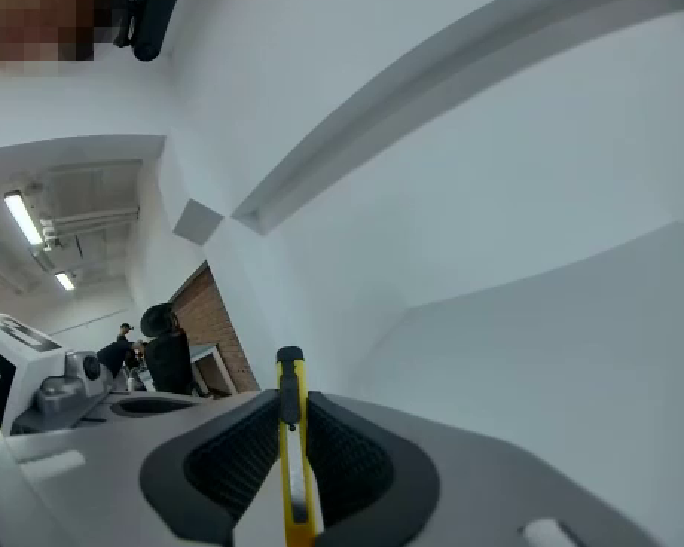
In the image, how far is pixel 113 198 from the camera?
199.8 centimetres

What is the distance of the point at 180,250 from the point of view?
5.429ft

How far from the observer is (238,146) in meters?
0.89

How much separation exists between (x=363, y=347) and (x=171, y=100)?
1.88 meters

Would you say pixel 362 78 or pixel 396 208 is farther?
pixel 396 208

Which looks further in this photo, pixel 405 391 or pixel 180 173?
pixel 180 173

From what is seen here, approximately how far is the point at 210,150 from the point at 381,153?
3.008 feet

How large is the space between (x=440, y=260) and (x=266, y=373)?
1.06 m

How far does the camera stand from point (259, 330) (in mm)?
1091

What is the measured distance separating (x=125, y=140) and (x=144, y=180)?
156.6cm

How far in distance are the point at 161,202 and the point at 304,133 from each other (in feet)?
6.26

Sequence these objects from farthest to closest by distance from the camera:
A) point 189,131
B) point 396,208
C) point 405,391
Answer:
point 189,131, point 396,208, point 405,391

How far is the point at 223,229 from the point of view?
41.45 inches

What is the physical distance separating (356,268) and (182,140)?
1164 mm

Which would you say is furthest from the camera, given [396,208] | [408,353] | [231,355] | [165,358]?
[231,355]

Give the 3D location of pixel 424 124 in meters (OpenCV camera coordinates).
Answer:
(0.272, -0.467, 0.639)

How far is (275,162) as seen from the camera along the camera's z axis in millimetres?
805

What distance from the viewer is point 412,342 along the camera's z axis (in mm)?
553

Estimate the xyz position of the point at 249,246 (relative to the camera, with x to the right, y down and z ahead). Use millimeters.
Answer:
(-468, -144, 1074)

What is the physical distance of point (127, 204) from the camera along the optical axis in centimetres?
220.5

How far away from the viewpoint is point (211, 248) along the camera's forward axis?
1170 millimetres

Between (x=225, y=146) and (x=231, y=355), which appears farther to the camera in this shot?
(x=231, y=355)

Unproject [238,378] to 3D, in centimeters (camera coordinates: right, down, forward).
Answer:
(-98.4, 102.9, 190.5)
